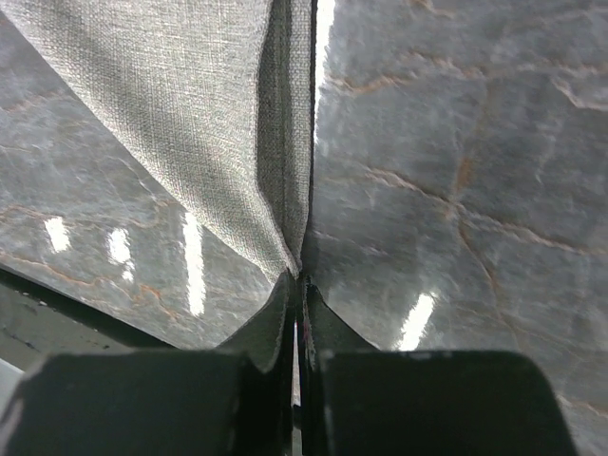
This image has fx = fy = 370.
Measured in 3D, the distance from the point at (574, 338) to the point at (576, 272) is 1.0 in.
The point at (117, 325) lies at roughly 9.5 in from the camera.
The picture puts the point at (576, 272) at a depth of 4.3 in.
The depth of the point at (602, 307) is 4.4 in.
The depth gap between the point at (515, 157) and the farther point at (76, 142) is 2.5 in.
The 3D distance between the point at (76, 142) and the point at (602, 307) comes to 8.2 in.
